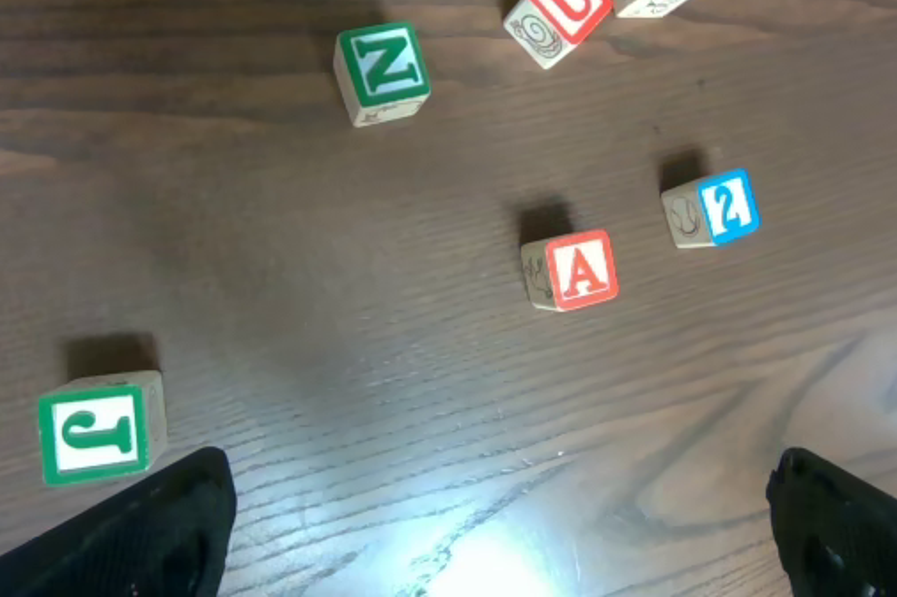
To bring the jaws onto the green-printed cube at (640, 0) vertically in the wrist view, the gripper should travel 7.1 cm up.
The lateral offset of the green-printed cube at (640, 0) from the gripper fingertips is 6.6 cm to the right.
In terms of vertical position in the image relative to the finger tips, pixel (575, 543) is further down.
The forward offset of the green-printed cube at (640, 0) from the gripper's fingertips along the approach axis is 22.4 cm.
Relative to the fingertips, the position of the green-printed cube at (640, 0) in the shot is higher.
